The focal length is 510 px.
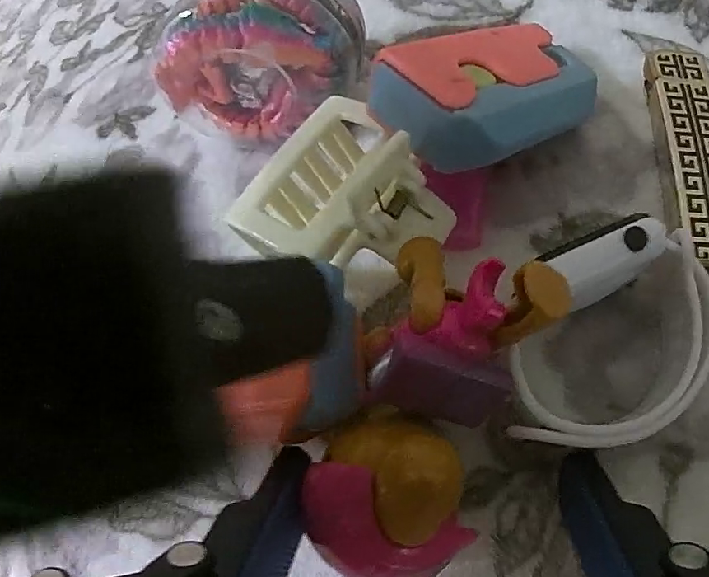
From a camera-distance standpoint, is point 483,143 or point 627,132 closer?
point 483,143

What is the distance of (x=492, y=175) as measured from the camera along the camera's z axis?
5.97 inches

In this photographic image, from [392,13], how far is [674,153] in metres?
0.133

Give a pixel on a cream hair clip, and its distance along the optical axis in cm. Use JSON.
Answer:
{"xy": [333, 179], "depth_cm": 13.8}

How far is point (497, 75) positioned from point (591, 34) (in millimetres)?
75

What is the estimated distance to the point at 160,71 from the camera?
152 mm

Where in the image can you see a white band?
[629,353]

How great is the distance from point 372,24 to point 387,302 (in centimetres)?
12.7

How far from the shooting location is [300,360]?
85mm

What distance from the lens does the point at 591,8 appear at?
0.165 m

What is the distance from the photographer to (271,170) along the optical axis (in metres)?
0.143

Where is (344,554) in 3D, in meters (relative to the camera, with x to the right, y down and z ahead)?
(-0.003, 0.054, 0.094)

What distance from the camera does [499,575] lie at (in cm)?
11.0

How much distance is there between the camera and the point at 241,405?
0.101m

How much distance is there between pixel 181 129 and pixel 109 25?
17.3 cm

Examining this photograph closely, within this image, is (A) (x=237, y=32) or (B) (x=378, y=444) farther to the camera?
(A) (x=237, y=32)

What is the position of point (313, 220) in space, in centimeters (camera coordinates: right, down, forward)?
(-1.1, -1.8, 13.2)

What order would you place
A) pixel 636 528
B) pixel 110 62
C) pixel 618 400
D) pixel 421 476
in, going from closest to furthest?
1. pixel 636 528
2. pixel 421 476
3. pixel 618 400
4. pixel 110 62

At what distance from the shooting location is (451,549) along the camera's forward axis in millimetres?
97

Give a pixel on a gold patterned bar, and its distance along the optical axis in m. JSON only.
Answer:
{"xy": [698, 179], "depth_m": 0.115}
